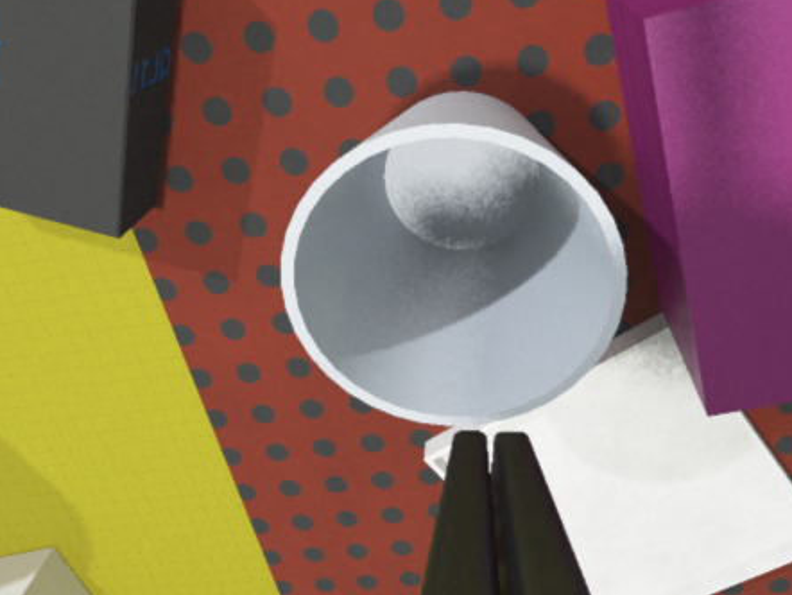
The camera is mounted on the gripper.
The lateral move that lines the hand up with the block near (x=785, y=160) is 0.075 m to the right.
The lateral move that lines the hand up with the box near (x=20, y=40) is 0.126 m to the left.
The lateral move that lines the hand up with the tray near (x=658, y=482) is 0.083 m to the right.
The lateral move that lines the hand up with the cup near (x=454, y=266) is 0.003 m to the left.
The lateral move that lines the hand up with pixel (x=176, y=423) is 0.120 m to the left.
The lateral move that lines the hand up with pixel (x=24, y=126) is 0.132 m to the left.
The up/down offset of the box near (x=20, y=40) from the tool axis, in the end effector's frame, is 0.046 m up.
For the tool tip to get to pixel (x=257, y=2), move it 0.065 m to the left, 0.053 m up and 0.142 m forward.
